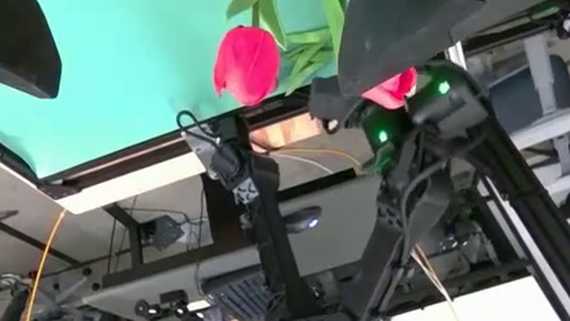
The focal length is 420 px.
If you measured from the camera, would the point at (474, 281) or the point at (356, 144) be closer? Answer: the point at (356, 144)
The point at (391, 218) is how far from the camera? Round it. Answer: roughly 0.5 metres
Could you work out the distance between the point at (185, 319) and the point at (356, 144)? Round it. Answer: roughly 1.6 metres
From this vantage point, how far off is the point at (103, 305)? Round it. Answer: roughly 1.0 metres
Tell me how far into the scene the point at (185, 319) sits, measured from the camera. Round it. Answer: roughly 1.2 metres
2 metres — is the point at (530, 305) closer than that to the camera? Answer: no
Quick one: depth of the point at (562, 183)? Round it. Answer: roughly 1.9 metres
